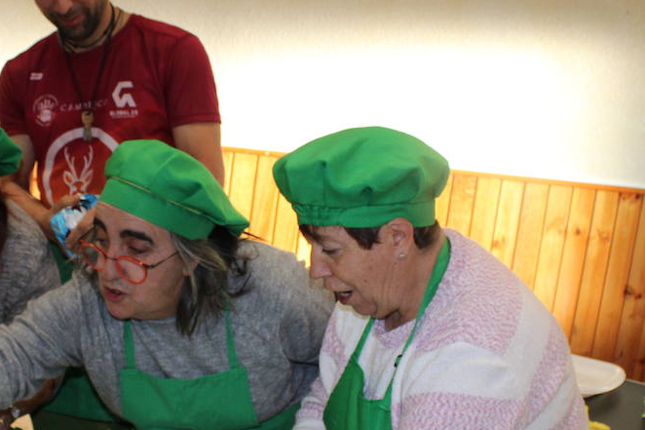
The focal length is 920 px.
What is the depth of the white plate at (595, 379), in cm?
281.1
